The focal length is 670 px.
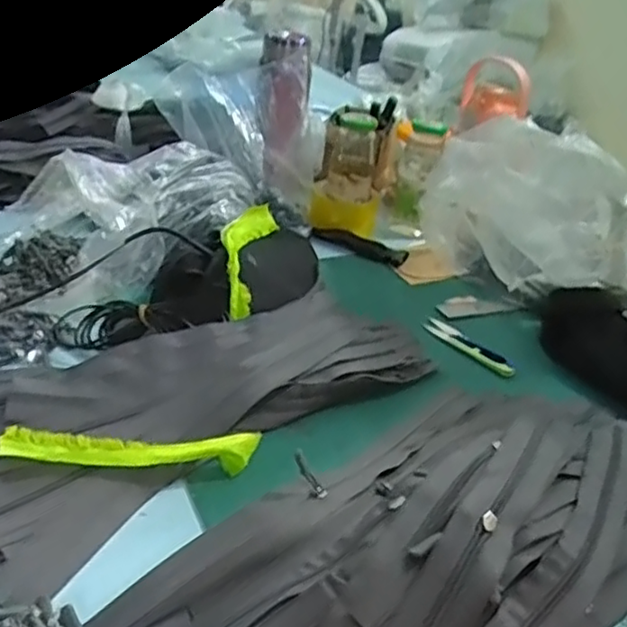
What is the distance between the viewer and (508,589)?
41.2 centimetres

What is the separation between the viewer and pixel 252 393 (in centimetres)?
55.5

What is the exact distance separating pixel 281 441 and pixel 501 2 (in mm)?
2384

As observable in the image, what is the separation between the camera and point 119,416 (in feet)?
1.72

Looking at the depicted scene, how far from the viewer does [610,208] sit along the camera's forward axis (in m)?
0.71

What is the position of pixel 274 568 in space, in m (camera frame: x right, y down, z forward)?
(-0.026, 0.168, 0.441)

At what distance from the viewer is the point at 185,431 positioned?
521 millimetres

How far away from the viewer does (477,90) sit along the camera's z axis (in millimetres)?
944

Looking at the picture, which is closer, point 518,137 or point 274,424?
point 274,424

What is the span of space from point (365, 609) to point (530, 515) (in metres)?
0.13

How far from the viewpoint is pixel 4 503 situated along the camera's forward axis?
1.514ft

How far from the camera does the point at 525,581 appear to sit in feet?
1.37

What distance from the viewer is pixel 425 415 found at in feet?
1.99

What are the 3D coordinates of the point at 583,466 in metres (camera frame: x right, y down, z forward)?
(0.204, 0.115, 0.507)

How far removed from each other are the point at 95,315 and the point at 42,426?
0.550ft

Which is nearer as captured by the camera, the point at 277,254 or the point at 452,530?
the point at 452,530

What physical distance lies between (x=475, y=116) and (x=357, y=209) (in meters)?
0.22

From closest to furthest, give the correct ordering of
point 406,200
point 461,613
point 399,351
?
1. point 461,613
2. point 399,351
3. point 406,200

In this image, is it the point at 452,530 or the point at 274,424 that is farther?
the point at 274,424

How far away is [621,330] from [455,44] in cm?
205.4

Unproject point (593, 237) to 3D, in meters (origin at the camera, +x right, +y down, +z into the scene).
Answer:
(0.314, -0.085, 0.751)

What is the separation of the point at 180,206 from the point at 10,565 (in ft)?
1.50

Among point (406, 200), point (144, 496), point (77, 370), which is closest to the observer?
point (144, 496)
